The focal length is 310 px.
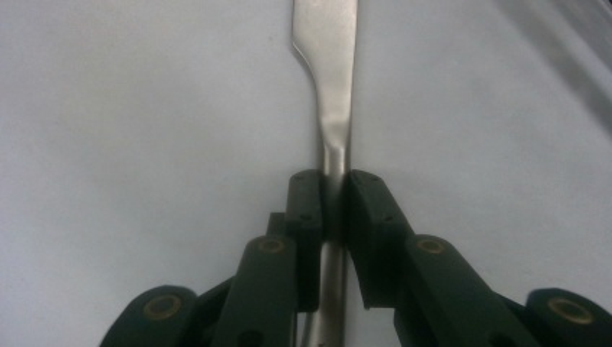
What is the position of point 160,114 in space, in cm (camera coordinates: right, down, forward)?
(-5.1, -2.1, 10.9)

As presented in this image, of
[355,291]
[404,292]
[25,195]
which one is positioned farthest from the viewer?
[25,195]

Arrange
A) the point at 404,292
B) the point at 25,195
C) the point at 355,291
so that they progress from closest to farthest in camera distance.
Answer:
the point at 404,292 → the point at 355,291 → the point at 25,195

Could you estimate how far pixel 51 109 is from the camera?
0.110m

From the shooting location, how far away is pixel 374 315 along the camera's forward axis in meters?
0.097

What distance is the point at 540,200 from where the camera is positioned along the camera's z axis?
108 millimetres

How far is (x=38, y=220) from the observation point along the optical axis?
0.114 m

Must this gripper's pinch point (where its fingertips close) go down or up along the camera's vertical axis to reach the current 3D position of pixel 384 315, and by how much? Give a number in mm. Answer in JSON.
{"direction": "down", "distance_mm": 39}

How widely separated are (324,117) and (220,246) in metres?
0.060

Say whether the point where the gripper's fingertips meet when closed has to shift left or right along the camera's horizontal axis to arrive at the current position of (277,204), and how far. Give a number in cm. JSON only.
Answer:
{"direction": "left", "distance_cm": 1.9}

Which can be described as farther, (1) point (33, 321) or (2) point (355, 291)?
(1) point (33, 321)

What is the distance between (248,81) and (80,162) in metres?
0.068

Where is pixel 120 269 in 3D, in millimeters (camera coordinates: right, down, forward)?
(-68, 35, 115)

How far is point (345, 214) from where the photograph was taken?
8.8cm

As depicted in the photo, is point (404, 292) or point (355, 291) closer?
point (404, 292)

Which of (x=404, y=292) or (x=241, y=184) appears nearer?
(x=404, y=292)

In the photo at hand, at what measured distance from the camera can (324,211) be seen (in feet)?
0.291

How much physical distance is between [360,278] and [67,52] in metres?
0.122

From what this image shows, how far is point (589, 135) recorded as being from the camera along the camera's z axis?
0.345 ft

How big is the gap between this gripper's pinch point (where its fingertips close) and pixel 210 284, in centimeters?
5.5

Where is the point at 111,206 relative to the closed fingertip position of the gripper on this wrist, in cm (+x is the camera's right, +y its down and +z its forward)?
(-7.9, 0.5, 0.1)

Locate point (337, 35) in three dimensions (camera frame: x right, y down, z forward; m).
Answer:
(0.009, -0.038, 0.086)

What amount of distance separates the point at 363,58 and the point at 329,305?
0.256 feet

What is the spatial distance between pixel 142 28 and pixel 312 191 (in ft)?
0.273

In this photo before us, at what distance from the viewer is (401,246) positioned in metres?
0.068

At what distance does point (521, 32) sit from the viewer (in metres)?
0.103
